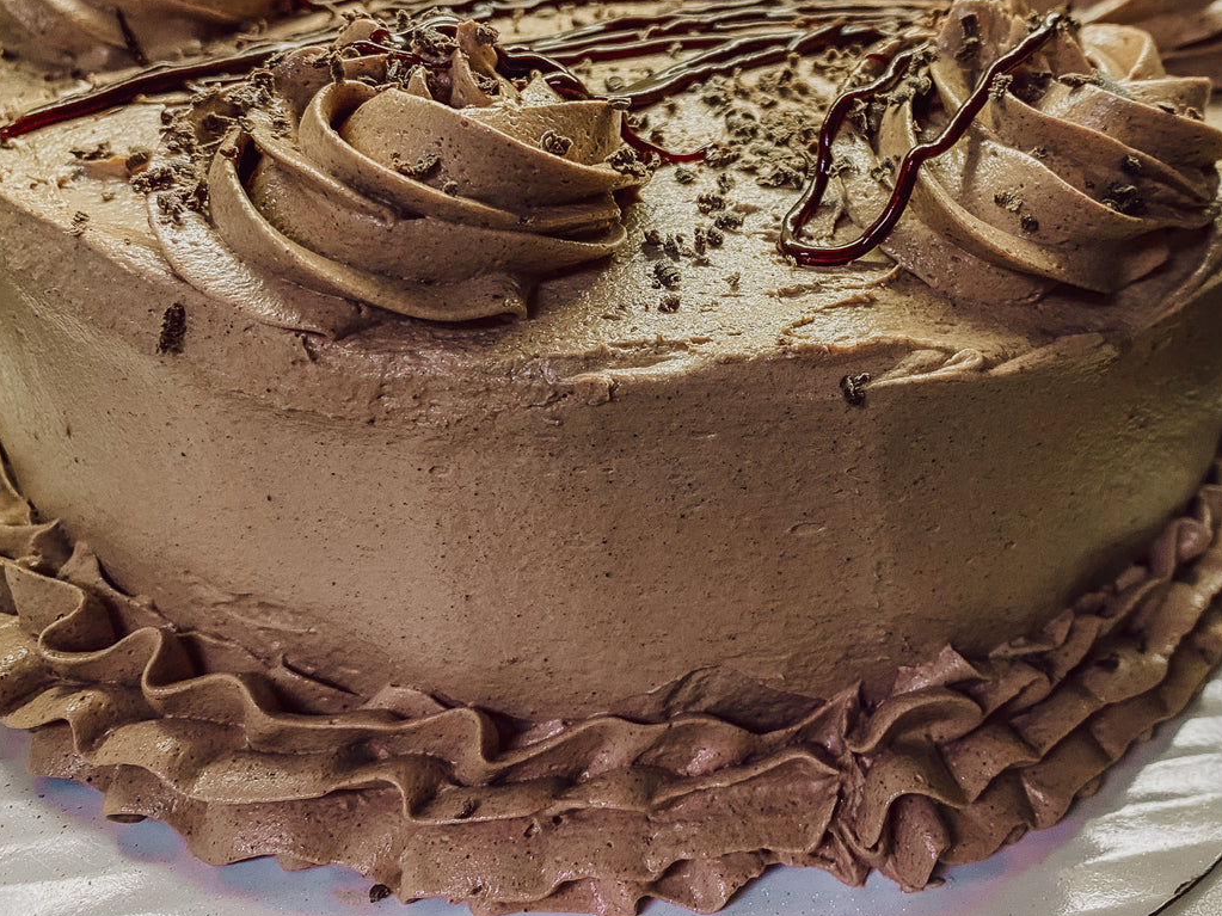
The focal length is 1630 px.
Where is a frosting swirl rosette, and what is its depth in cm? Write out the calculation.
Position in the image: (397, 188)
Endpoints: (152, 215), (639, 164)
Span in the image = √((639 - 152)² + (215 - 164)²) = 490 px
Actual span ≈ 8.1 cm
Distance = focal length · actual span / span in the image = 1630 · 8.1 / 490 = 26.9 cm
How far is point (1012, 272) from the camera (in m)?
0.289
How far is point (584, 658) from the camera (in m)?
0.278
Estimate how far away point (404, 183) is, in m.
0.260
